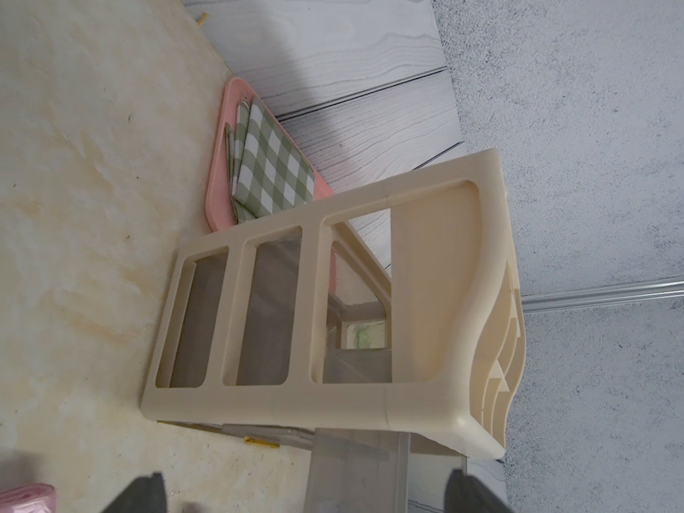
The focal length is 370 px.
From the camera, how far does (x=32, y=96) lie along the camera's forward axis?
249mm

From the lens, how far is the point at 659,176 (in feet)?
2.094

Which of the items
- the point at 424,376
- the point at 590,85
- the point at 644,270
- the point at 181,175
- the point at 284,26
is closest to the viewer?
the point at 424,376

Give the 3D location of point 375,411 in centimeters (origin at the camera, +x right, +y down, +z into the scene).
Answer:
(1.7, 7.8, 20.1)

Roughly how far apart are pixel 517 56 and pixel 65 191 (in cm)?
50.2

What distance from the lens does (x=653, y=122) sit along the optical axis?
1.848 ft

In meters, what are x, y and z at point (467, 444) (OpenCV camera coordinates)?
(0.067, 0.098, 0.213)

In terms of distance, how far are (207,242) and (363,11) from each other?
298 mm

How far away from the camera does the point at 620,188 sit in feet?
2.179

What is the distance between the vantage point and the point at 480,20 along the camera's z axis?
1.463 ft

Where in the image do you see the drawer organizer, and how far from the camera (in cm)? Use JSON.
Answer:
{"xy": [430, 279], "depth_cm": 22.9}

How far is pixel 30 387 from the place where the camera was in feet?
0.711

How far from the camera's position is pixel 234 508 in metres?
0.364

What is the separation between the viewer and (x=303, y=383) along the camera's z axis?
0.226 m

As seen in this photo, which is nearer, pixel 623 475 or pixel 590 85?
pixel 590 85

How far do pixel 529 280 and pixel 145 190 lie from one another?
0.829 metres

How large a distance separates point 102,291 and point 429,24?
0.428m

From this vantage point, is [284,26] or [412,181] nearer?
[412,181]
